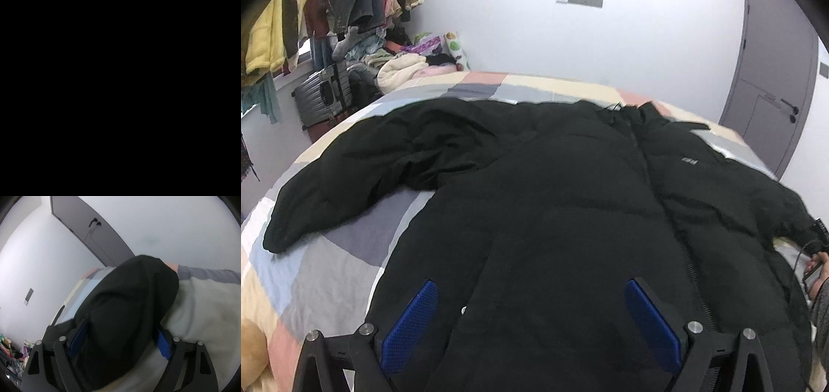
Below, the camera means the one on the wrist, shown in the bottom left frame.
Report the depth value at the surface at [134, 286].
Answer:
9.9cm.
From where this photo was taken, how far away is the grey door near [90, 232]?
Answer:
98.4cm.
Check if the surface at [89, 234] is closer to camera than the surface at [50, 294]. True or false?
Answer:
True.
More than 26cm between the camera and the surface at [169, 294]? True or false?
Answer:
False.
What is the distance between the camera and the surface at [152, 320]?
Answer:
9.5cm.
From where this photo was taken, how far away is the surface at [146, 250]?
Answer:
75.0cm.
